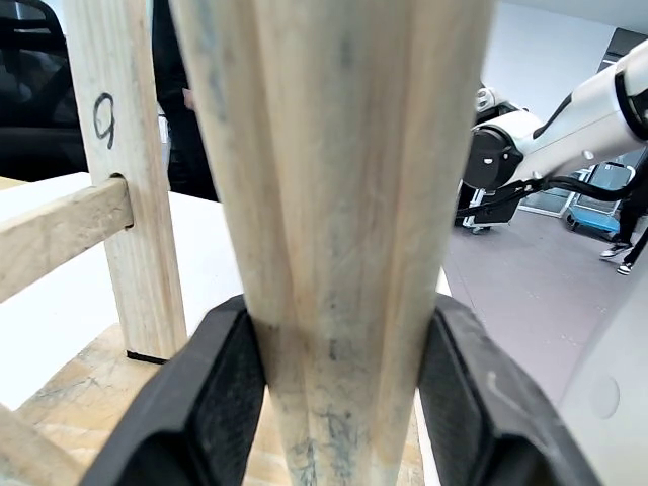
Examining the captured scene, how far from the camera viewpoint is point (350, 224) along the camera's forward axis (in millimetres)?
60

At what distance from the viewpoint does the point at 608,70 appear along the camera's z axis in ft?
0.837

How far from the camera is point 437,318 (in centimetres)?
7.3

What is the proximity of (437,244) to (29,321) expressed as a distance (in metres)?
0.337

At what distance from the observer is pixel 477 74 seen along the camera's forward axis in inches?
2.01

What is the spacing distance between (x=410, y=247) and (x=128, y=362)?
0.246 meters

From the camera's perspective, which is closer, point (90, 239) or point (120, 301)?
point (90, 239)

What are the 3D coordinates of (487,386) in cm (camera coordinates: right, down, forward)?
(2.9, 2.2, 5.7)

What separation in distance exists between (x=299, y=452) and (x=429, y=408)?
46 millimetres

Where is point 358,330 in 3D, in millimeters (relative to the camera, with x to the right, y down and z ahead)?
(6, 15, 72)

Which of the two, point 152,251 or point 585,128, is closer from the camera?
point 152,251

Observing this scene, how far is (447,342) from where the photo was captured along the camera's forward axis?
0.218 ft

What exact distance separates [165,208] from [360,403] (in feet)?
0.480

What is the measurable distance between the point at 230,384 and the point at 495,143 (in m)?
0.337

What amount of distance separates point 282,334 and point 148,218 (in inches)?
5.20

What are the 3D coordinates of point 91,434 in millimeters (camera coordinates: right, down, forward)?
(-144, 100, 182)

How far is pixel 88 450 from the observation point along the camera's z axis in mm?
174

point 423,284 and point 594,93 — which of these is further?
point 594,93

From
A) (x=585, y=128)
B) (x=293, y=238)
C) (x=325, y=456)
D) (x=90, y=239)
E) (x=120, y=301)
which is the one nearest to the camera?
(x=293, y=238)

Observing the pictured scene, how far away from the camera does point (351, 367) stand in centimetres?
7.7

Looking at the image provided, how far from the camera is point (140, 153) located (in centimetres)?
15.0

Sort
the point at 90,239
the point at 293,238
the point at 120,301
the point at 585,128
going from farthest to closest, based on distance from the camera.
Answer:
the point at 585,128, the point at 120,301, the point at 90,239, the point at 293,238

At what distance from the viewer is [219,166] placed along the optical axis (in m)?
0.060
